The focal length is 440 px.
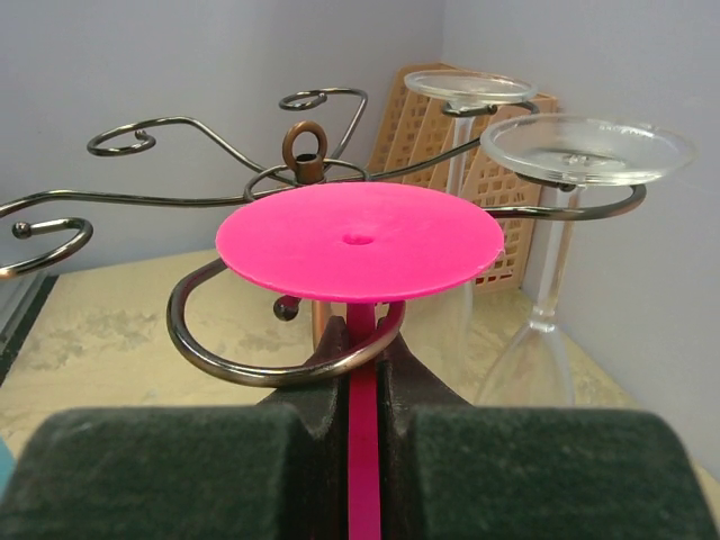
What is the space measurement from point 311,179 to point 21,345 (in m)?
0.621

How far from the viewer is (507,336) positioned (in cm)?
58.4

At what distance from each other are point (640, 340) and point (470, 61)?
0.492 metres

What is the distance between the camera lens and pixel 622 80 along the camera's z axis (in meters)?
0.446

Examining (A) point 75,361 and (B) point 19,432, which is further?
(A) point 75,361

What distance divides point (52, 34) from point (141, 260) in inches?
14.11

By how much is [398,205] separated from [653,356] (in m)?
0.453

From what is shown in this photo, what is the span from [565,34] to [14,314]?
2.783 feet

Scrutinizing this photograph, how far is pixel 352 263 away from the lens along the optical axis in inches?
4.16

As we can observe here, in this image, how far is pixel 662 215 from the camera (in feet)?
1.402

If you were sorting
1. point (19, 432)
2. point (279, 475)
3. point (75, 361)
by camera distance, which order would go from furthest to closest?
point (75, 361) → point (19, 432) → point (279, 475)

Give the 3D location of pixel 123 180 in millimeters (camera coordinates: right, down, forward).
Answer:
(-415, -162, 744)

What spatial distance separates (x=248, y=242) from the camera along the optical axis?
0.370 feet

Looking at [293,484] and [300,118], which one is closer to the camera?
[293,484]

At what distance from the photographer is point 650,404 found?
0.473m

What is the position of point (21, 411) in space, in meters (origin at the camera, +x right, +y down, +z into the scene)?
(-0.399, 0.156, 0.504)

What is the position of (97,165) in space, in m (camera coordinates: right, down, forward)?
(-0.446, -0.182, 0.721)

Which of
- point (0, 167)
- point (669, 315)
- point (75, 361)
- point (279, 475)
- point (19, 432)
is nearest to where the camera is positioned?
point (279, 475)

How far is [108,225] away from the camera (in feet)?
2.533

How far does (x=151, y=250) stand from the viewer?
2.674 feet

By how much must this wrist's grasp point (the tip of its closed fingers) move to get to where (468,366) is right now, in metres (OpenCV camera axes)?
(0.125, 0.095, 0.392)

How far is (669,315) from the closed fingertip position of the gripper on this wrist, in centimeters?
41.8

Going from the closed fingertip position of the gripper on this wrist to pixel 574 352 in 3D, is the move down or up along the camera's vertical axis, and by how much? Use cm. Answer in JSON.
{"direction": "down", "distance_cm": 8.1}

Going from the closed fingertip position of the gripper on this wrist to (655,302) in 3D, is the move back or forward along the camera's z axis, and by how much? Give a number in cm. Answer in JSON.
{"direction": "forward", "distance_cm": 30.0}

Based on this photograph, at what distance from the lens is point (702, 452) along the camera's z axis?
421mm

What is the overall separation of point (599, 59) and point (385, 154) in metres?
0.433

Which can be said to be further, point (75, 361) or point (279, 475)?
point (75, 361)
